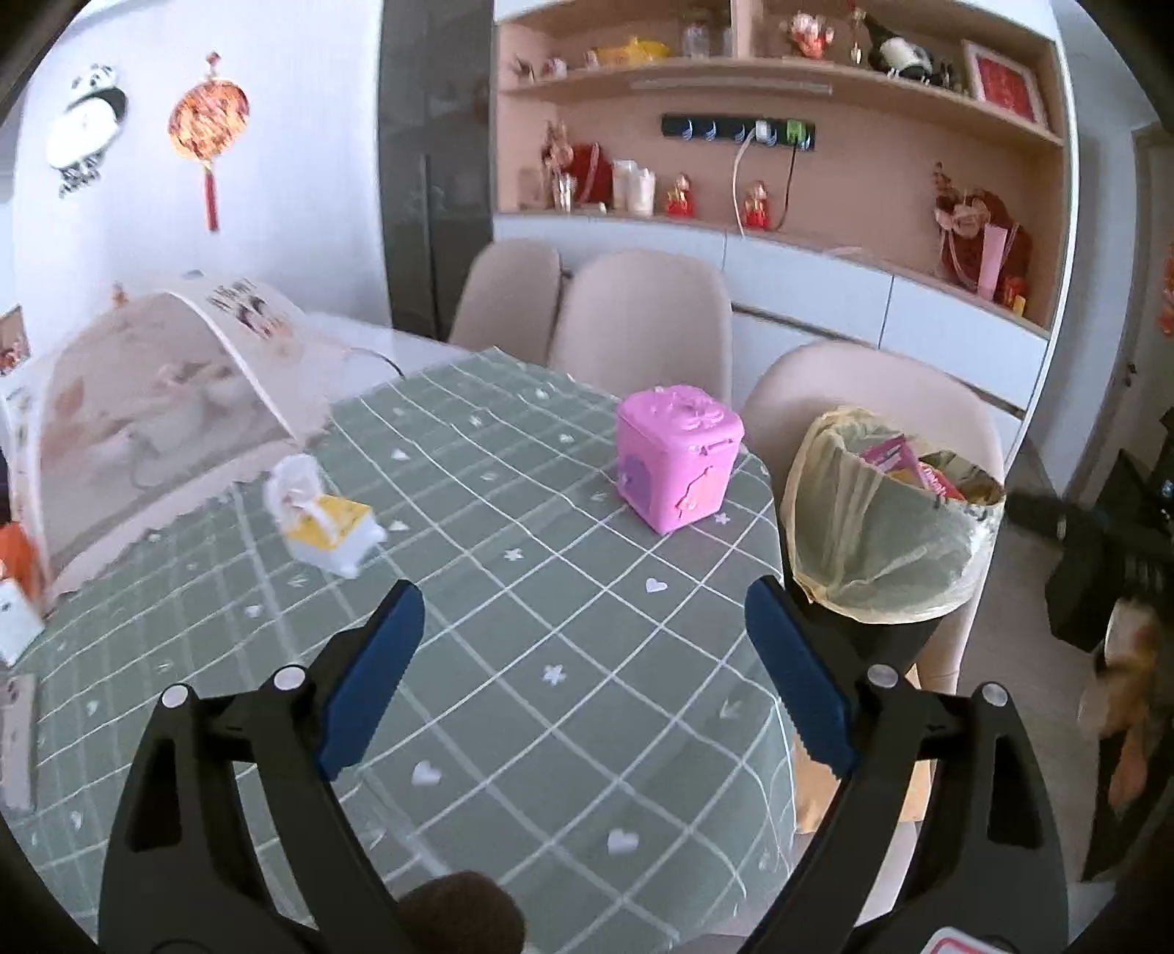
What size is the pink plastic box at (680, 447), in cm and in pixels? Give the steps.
Real span ~ 11.1 cm
Edge pixels: (680, 385), (680, 526)
Apparent span = 526 - 385 = 141 px
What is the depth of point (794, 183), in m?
0.99
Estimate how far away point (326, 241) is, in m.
1.62
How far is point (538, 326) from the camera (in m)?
1.12
